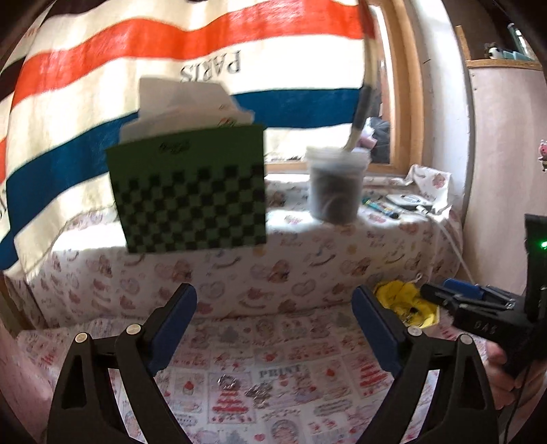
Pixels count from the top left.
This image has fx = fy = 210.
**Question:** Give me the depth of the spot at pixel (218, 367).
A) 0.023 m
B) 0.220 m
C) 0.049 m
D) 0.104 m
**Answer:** B) 0.220 m

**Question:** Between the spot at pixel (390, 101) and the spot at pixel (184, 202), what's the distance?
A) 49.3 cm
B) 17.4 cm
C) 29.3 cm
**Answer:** A) 49.3 cm

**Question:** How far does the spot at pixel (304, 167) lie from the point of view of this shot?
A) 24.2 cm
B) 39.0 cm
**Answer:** B) 39.0 cm

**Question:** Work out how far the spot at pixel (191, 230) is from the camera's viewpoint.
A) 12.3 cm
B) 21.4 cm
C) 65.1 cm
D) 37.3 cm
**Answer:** B) 21.4 cm

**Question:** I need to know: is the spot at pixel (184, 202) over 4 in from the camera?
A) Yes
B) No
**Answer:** A) Yes

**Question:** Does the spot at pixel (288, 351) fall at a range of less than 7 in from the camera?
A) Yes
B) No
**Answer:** B) No

